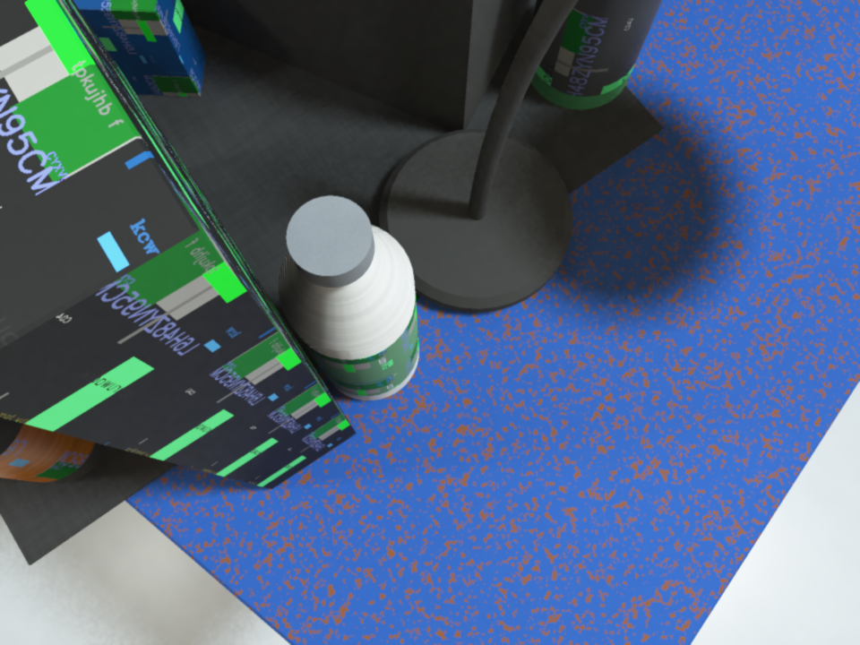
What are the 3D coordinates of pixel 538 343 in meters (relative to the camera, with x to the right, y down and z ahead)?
(0.063, 0.012, 0.443)

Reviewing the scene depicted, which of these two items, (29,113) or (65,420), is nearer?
(29,113)

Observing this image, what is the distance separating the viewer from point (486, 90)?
48.4cm

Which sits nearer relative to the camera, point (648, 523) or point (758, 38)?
point (648, 523)

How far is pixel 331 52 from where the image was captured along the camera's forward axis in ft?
1.48

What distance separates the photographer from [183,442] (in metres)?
0.24

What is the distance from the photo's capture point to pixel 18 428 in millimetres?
337

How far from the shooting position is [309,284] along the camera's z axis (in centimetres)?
28.6

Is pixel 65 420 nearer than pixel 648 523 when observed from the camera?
Yes

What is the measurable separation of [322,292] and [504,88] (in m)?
0.12

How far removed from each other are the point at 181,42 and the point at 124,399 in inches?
12.73

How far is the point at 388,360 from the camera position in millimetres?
352

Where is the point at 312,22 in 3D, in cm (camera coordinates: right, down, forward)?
(-6.6, -16.9, 43.2)

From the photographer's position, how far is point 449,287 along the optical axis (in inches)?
16.97

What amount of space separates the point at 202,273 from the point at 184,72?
0.35m

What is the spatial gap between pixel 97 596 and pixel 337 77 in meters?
1.01

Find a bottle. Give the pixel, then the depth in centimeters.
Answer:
[350, 298], 28.8 centimeters

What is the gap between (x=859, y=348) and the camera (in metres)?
0.44
